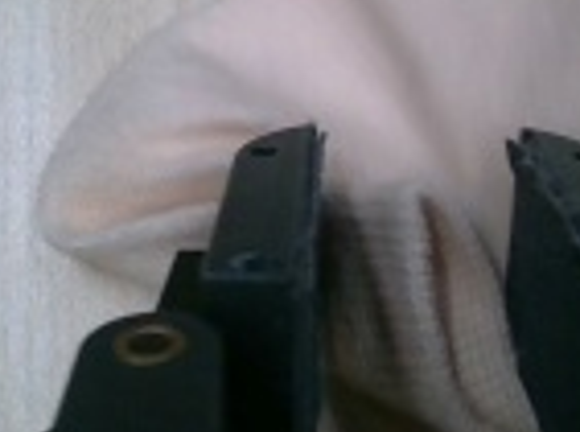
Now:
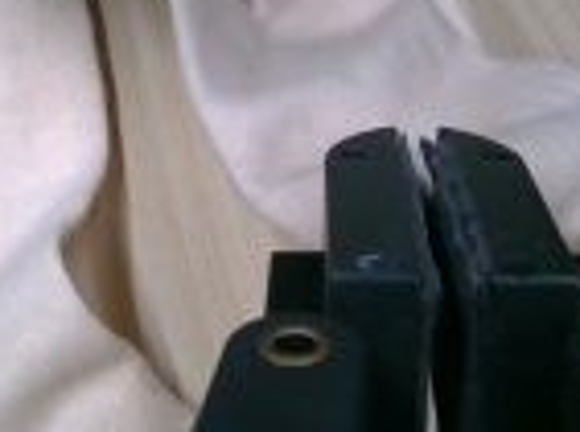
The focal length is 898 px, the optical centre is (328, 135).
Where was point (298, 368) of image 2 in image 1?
on the gripper
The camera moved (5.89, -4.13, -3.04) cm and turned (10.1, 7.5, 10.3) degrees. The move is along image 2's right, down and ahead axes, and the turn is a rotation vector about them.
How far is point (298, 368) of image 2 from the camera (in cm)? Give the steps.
In image 1: it moves with the camera, so can't triangulate
Depth by eye ~ 6.7 cm
